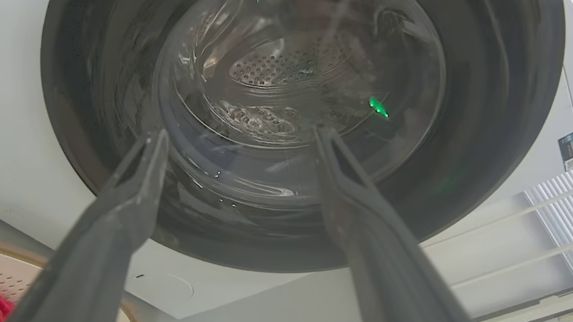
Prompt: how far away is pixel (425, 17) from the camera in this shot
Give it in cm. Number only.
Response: 32.9

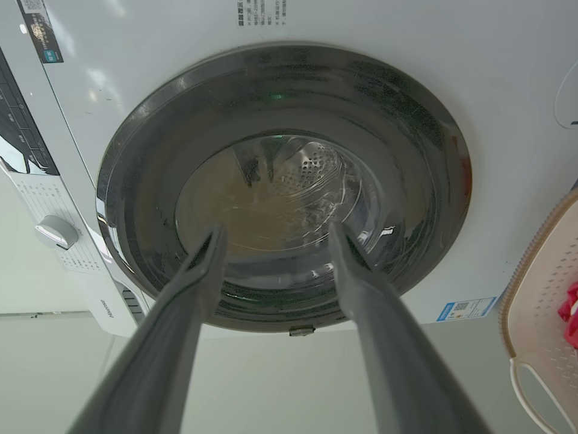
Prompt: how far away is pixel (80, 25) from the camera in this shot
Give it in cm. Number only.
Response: 26.9

